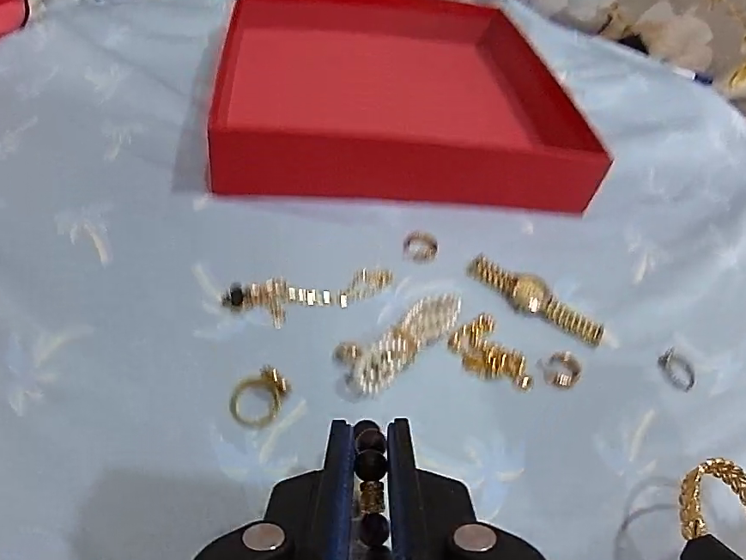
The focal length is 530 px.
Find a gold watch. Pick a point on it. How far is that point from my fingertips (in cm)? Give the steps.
Where the fingertips would meet: at (368, 434), depth ~ 13.1 cm
Gold watch: at (528, 292), depth ~ 26.6 cm
Forward = object depth - fingertip depth = 26.6 - 13.1 = 13.5 cm
Right of the fingertips ~ 8.3 cm
Down from the fingertips ~ -3.7 cm
Total distance = sqrt(forward**2 + right**2 + down**2) = sqrt(13.5**2 + 8.3**2 + (-3.7)**2) = 16.3 cm
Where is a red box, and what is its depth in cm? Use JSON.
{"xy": [342, 90], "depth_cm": 38.0}
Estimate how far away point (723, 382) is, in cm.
24.9
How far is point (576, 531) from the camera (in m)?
0.183
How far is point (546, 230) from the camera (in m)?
0.314
